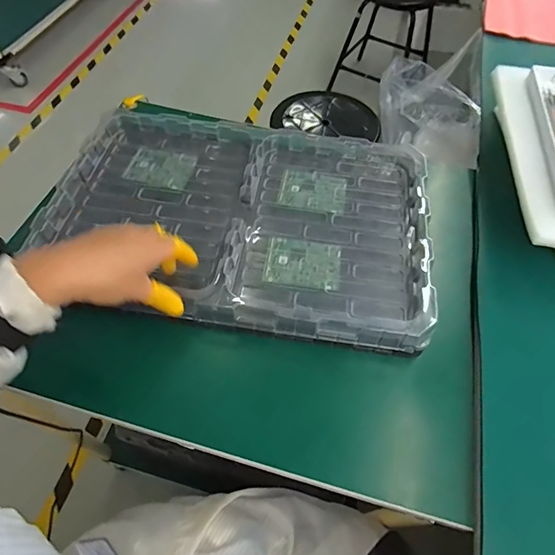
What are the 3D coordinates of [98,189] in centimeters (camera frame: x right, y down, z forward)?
(-24.5, -12.1, 56.0)

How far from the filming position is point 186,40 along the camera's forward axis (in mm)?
2194

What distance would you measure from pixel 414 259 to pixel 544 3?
0.820 m

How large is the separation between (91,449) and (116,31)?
6.721 feet

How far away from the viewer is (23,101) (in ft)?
6.090

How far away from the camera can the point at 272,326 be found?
0.451 metres

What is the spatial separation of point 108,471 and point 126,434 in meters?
0.294

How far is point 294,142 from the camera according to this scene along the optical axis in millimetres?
592

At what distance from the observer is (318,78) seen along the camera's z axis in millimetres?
2000

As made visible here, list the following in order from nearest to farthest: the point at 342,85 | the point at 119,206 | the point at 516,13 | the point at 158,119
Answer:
the point at 119,206
the point at 158,119
the point at 516,13
the point at 342,85

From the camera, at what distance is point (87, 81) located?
1906 mm

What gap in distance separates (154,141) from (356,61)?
1.728m

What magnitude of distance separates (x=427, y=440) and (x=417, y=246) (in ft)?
0.824

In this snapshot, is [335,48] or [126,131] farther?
[335,48]

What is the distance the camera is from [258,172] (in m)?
0.568

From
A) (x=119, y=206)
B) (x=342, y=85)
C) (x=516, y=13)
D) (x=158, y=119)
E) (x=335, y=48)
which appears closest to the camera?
(x=119, y=206)

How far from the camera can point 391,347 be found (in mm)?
449

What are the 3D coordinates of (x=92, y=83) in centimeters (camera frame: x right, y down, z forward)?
(-86.4, -90.6, 191.8)

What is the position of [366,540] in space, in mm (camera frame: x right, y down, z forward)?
(113, 333, 519)

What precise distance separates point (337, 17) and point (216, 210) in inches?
86.78

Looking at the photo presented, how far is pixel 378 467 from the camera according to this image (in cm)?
51.0

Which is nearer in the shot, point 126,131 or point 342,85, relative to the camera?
point 126,131

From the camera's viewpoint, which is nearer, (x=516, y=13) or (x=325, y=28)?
(x=516, y=13)
